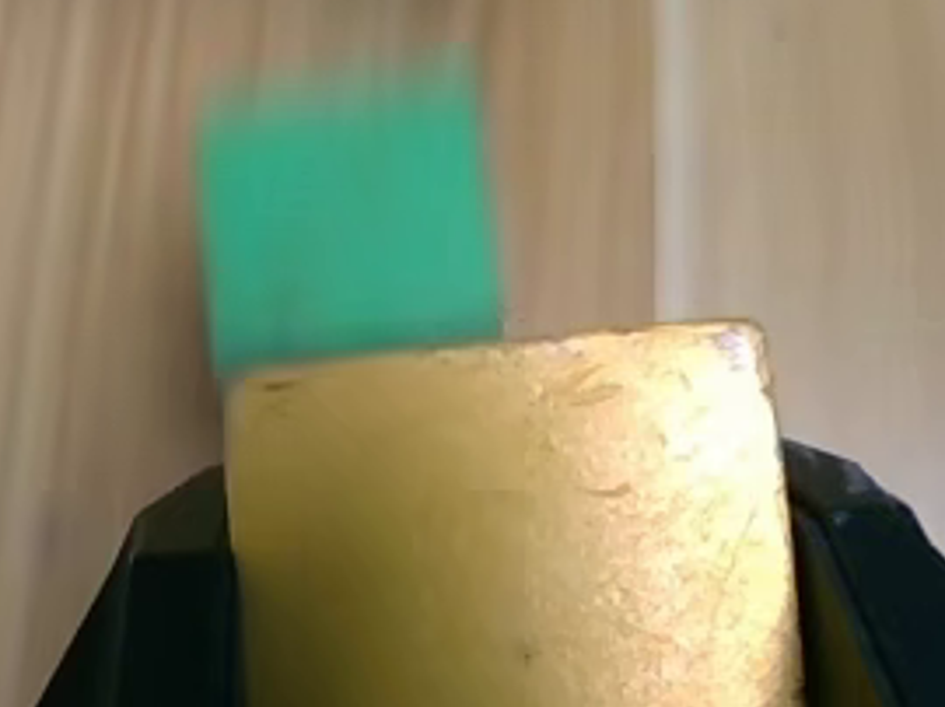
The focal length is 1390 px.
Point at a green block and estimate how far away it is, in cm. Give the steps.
Location: (355, 225)
Edges: (203, 242), (493, 195)
Apparent size = sqrt((493 - 203)**2 + (242 - 195)**2) = 294 px
Physical size ~ 4.1 cm
Distance = focal length * physical size / apparent size = 1390 * 4.1 / 294 = 19.4 cm
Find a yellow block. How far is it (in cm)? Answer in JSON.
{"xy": [530, 610], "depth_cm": 9.9}
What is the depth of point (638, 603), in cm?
9.8
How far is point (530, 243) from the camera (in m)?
0.27
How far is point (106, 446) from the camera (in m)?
0.27
